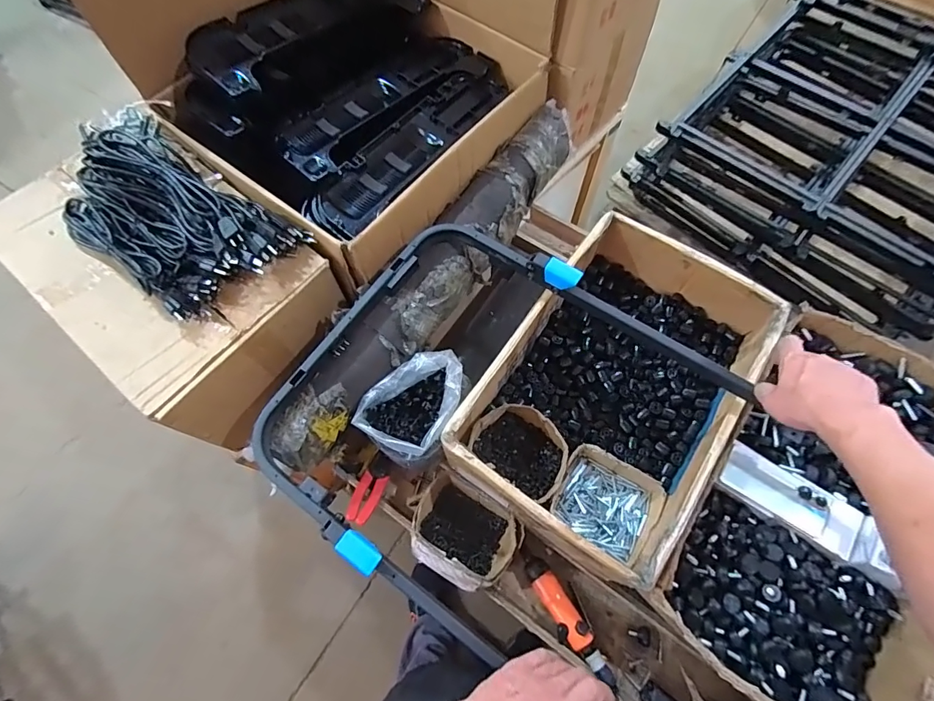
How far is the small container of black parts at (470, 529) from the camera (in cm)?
73.9
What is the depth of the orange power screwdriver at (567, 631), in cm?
71.8
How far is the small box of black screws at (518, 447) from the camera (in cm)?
76.1
